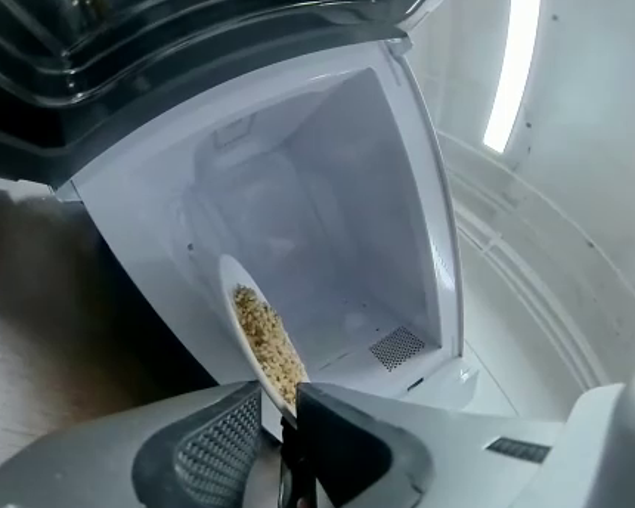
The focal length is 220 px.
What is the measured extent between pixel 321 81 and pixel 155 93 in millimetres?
103

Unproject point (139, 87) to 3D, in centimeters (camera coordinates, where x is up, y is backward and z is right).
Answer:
(7.1, -6.3, -7.0)

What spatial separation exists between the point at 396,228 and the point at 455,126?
291.2 centimetres

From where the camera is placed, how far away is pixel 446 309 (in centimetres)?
21.9

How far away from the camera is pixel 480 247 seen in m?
2.058

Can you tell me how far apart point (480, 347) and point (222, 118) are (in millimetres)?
2598

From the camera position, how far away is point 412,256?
0.215 metres

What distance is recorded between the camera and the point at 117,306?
0.342ft

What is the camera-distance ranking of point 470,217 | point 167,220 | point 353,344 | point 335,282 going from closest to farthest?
point 167,220 < point 353,344 < point 335,282 < point 470,217

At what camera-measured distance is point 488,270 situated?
7.657 feet

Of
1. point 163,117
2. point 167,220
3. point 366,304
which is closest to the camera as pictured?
point 163,117

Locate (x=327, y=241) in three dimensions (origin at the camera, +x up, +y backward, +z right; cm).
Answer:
(2.4, -42.9, 1.9)

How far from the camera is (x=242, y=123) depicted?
0.786 feet

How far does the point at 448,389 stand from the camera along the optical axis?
0.227m

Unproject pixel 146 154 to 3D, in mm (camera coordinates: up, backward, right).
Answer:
(58, -98, -93)

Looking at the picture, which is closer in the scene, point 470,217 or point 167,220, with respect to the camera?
point 167,220

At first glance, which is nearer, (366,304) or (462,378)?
(462,378)

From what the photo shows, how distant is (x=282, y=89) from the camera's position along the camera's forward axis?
0.392ft

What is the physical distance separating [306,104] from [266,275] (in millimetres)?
308

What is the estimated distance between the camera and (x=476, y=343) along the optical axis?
189.4 centimetres

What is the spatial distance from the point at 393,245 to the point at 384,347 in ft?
0.433

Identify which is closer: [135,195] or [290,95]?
[135,195]

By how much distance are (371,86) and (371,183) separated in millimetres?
91
